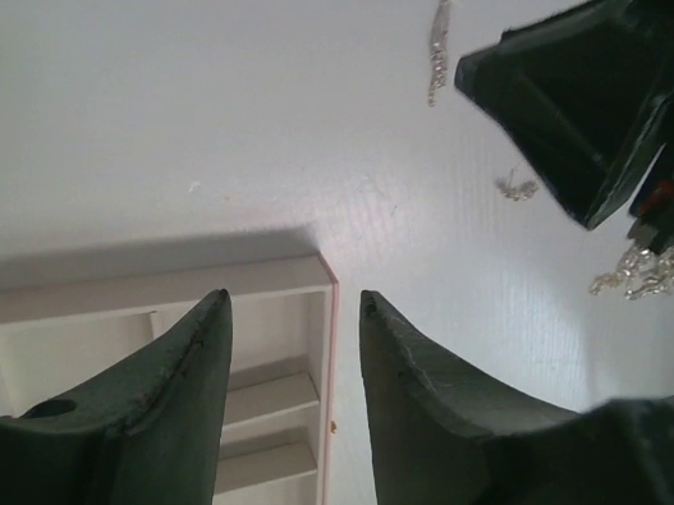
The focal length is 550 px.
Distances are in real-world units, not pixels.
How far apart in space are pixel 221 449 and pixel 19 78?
0.742 ft

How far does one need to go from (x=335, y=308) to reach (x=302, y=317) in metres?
0.03

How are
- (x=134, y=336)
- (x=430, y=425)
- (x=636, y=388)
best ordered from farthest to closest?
(x=636, y=388), (x=134, y=336), (x=430, y=425)

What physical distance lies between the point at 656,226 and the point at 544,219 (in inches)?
6.77

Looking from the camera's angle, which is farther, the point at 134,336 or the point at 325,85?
the point at 134,336

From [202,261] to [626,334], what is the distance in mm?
303

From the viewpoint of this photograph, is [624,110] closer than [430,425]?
No

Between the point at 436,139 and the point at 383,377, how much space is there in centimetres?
19.7

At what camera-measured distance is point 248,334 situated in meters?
0.29

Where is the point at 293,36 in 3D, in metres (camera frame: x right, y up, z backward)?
(-0.019, 0.092, -0.231)

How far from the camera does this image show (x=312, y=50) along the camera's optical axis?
0.776ft

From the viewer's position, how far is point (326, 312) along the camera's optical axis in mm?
269

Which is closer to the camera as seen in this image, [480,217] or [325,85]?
[325,85]

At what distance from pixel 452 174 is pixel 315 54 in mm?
98

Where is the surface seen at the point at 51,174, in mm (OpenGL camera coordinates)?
(-122, 33, -225)

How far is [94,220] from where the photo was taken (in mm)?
240

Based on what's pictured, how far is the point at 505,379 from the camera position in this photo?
1.250ft

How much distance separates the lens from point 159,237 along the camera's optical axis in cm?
25.4

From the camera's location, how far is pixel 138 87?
0.22 meters

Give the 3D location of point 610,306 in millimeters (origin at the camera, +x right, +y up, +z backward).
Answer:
(182, -36, -379)

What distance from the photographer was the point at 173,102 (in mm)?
228

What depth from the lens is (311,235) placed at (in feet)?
0.92

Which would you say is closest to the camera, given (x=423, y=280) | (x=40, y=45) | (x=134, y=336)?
(x=40, y=45)
